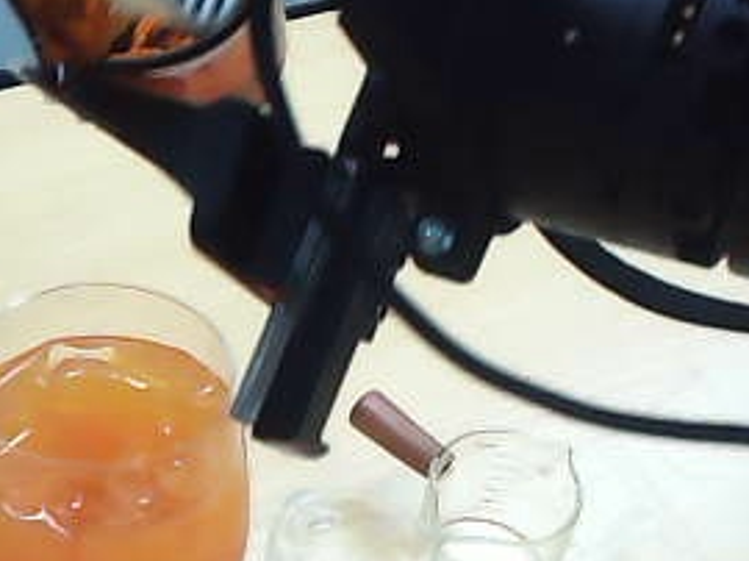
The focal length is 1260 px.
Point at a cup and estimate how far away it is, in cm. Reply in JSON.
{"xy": [503, 490], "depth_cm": 55.6}
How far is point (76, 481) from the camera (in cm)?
29.3
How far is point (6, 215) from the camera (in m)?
0.662
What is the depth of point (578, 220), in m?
0.230
